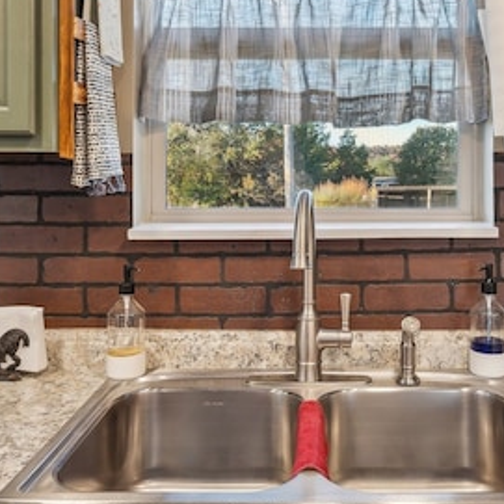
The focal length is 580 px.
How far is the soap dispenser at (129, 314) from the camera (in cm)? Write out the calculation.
Edge pixels: (126, 263), (126, 379)
True size ≈ 28.0 cm
Size in pixels = 379 - 263 = 116 px
Distance = focal length × true size / size in pixels = 580 × 28.0 / 116 = 140.0 cm
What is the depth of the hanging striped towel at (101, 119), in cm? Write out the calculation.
Edge pixels: (82, 21), (102, 195)
True size ≈ 38.5 cm
Size in pixels = √((102 - 82)² + (195 - 21)²) = 175 px
Distance = focal length × true size / size in pixels = 580 × 38.5 / 175 = 127.6 cm
